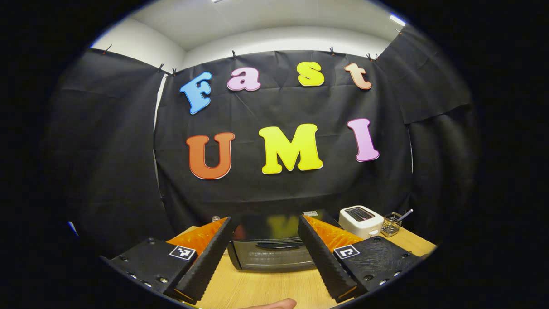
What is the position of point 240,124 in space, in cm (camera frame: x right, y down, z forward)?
(-19.7, -19.6, 80.6)

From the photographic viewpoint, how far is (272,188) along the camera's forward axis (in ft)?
2.468

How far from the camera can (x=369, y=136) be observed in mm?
733

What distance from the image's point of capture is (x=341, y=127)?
2.563 ft

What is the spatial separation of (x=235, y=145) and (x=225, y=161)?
11.6cm

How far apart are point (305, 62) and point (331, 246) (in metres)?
1.160

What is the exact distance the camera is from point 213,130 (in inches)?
31.53

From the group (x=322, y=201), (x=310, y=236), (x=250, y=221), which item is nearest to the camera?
(x=310, y=236)

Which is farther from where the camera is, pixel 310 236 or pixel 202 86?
pixel 202 86

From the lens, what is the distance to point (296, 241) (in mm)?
298

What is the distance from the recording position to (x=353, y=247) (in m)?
0.064

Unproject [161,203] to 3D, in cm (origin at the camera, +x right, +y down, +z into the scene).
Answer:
(-74.3, 37.0, 68.3)

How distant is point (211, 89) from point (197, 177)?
669 millimetres

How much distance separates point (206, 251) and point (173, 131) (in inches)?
38.55

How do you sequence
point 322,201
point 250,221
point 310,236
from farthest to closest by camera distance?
1. point 322,201
2. point 250,221
3. point 310,236

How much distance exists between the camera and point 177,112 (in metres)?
0.808

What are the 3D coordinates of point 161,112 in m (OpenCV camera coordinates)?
(-0.819, -0.353, 0.776)

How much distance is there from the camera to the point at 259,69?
33.54 inches

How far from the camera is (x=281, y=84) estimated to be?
2.747 ft

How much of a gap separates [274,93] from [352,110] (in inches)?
20.06

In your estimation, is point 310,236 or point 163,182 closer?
point 310,236

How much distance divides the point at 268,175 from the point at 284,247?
0.499m
